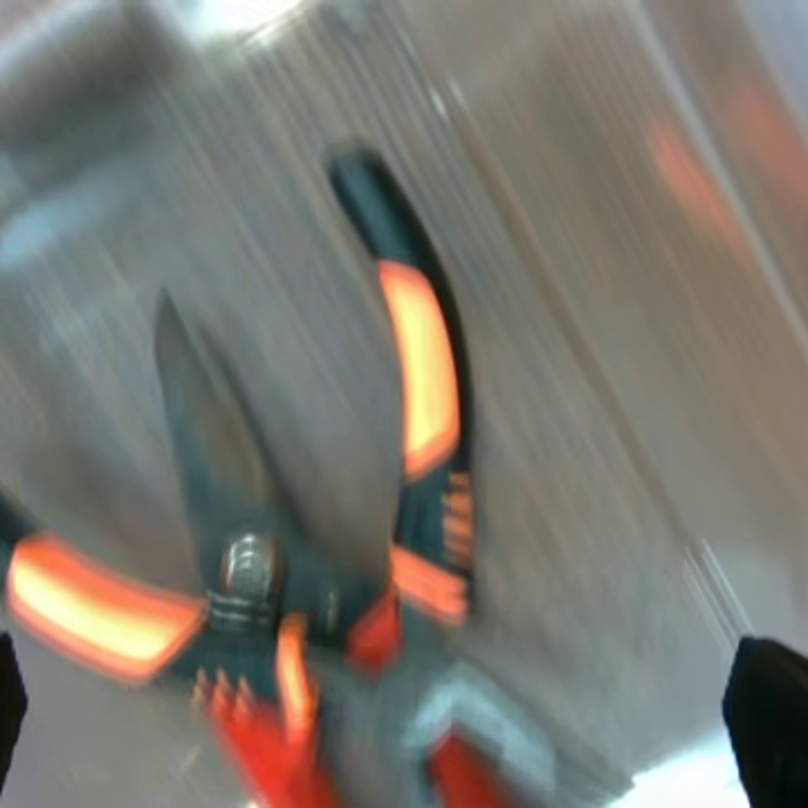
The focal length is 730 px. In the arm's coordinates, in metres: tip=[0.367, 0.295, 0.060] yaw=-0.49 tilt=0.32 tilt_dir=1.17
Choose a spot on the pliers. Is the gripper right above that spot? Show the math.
Pliers: at (292, 618)
Where the gripper would land: (380, 548)
Error right in the picture ≈ -0.018 m
Error up in the picture ≈ -0.017 m
Picture right, in the arm's axes = (cos(yaw), sin(yaw)) = (cos(-0.49), sin(-0.49)) = (0.882, -0.471)
Picture up, in the arm's axes = (-sin(yaw), cos(yaw)) = (0.471, 0.882)
Move = error right × picture right + error up × picture up = -0.018 × (0.882, -0.471) + (-0.017) × (0.471, 0.882) = (-0.024, -0.007) m
Goal = tip + move = (0.367, 0.295) + (-0.024, -0.007) = (0.343, 0.288) m
Length of the move = √((-0.024)² + (-0.007)²) = 0.025 m
Lined up (within 0.02 m)? 0.025 ≥ 0.02, so no
